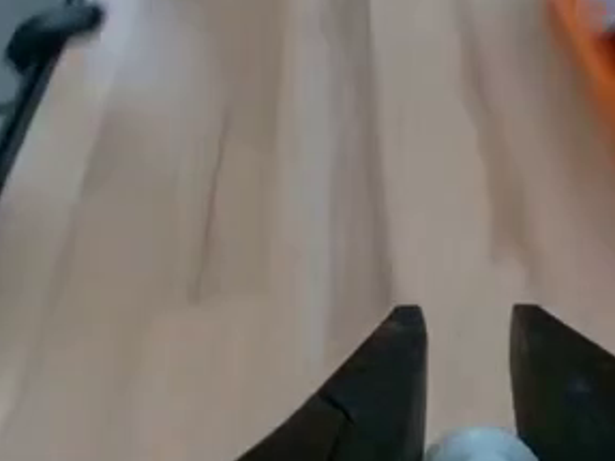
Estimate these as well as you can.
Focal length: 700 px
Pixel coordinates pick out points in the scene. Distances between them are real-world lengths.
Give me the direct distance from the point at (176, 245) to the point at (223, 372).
0.067 meters
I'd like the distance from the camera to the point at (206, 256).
0.273 meters
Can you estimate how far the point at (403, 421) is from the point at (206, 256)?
0.210 meters
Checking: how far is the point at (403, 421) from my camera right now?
0.069 meters
